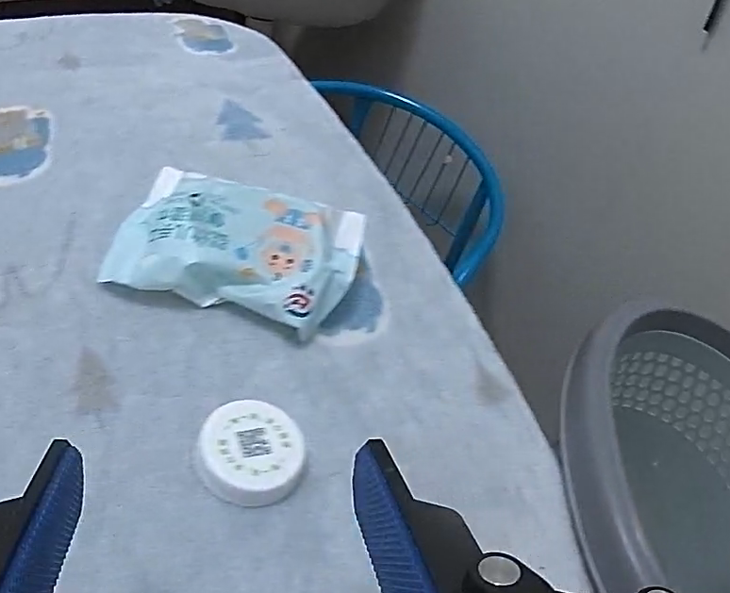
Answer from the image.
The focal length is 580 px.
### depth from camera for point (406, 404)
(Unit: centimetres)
24.6

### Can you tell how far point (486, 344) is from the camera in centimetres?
28.8

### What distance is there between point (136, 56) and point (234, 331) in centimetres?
28.6

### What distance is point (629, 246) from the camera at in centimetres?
59.0

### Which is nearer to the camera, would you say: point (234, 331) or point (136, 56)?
point (234, 331)

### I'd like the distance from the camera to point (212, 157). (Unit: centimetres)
32.8

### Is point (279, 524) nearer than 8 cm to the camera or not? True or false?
false

